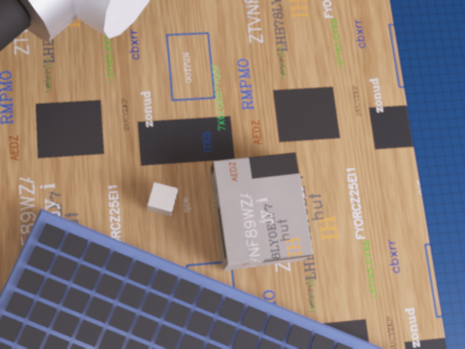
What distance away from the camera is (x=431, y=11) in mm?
1746

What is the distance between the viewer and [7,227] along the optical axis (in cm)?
59.7

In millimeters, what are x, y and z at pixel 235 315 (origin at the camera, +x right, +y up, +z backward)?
(2, -110, -584)

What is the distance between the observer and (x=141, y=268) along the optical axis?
1.917ft

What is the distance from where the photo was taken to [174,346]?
0.573 metres

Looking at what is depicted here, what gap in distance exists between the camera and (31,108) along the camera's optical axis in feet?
2.047

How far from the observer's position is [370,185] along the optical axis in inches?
25.20

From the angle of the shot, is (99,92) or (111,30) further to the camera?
(99,92)

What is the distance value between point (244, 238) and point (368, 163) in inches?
5.47

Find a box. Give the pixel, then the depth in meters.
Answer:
(259, 211), 0.587 meters

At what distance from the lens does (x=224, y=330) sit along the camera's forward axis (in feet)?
1.902

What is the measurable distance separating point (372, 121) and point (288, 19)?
11.8cm

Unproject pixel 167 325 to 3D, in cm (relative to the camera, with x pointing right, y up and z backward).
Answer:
(-5.0, -11.7, -57.9)

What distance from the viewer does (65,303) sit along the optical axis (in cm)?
57.1

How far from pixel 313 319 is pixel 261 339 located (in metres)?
0.050

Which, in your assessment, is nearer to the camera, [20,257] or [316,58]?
[20,257]

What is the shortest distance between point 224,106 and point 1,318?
0.817ft
